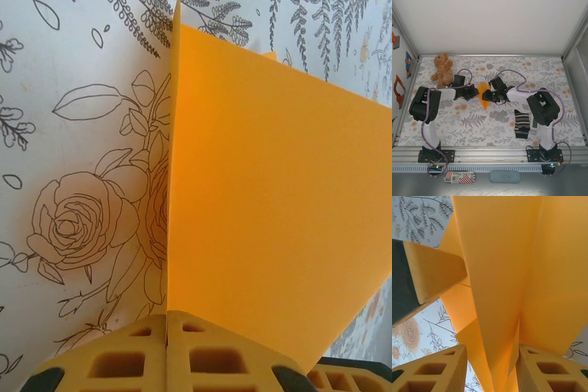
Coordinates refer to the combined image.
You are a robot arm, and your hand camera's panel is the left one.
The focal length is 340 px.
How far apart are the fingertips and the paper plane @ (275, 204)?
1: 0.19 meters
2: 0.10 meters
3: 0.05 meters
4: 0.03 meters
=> 3
